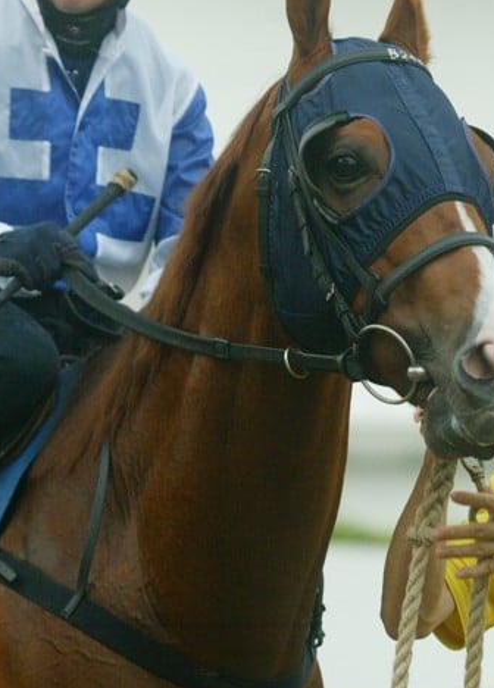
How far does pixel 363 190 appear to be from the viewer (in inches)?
247

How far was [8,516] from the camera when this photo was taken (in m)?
7.46

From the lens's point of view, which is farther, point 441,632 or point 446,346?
point 441,632

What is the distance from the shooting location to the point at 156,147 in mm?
8301

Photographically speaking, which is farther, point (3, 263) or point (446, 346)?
point (3, 263)

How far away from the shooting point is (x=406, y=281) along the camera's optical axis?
20.0 feet

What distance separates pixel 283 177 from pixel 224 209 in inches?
17.0

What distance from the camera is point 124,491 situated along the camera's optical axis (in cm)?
722

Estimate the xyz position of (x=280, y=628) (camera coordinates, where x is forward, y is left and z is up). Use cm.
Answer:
(700, -5, -46)

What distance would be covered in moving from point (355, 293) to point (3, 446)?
4.75 feet

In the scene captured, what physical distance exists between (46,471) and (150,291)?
0.79 metres

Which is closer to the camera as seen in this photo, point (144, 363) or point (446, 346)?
point (446, 346)

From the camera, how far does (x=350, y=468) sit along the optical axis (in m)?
40.5

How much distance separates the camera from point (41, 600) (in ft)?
23.5

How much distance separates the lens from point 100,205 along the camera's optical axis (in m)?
7.72

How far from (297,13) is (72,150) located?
156 centimetres

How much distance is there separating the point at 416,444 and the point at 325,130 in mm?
33261

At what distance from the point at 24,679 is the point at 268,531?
540 mm

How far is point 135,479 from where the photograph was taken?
719cm

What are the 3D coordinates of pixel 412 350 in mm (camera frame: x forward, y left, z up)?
(6138, -236, -9)

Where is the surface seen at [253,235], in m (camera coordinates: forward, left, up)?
(6.79, -0.01, 0.17)
